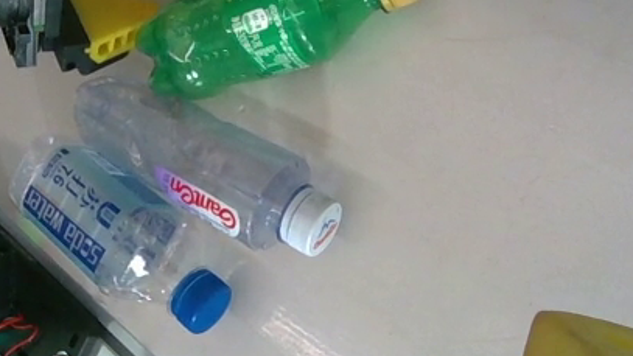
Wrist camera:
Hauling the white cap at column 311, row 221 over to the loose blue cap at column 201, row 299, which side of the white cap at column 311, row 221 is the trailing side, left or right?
right
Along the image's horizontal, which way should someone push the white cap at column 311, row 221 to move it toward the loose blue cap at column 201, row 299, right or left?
left
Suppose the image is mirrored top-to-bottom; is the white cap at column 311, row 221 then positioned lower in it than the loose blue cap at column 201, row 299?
yes
